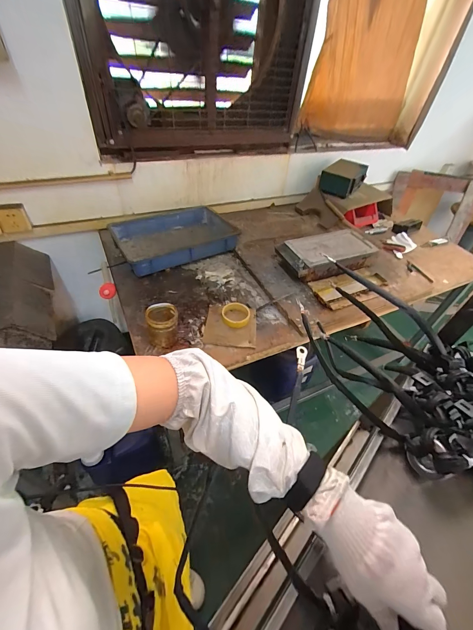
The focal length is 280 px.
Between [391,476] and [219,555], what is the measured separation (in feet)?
3.34

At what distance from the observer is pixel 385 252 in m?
1.31

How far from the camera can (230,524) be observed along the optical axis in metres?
1.22

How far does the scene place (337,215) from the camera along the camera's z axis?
1.37 meters

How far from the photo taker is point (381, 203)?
148.5 cm

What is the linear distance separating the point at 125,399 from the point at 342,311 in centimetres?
86.9

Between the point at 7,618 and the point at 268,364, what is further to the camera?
the point at 268,364

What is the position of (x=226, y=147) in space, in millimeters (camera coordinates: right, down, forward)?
(-44, -739, 1252)

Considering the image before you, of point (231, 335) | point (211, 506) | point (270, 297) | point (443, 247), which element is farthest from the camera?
point (443, 247)

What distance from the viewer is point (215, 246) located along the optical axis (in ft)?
3.69

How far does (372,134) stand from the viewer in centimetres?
166.6

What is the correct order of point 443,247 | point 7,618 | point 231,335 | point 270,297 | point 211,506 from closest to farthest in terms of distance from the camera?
point 7,618
point 231,335
point 270,297
point 211,506
point 443,247

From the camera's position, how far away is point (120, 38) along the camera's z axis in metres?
1.07

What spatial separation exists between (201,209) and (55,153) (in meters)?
0.56

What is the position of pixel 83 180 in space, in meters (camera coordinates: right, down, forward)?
(-0.557, -0.488, 1.032)

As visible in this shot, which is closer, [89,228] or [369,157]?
[89,228]

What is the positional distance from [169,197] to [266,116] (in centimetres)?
54.9

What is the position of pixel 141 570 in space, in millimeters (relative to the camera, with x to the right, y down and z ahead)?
(-125, 337, 374)

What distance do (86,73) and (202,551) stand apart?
5.992 feet

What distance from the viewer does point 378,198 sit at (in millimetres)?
1445

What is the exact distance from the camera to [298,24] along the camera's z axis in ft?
3.70

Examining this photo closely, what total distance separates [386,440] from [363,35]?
1867 mm

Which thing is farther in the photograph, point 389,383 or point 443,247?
point 443,247
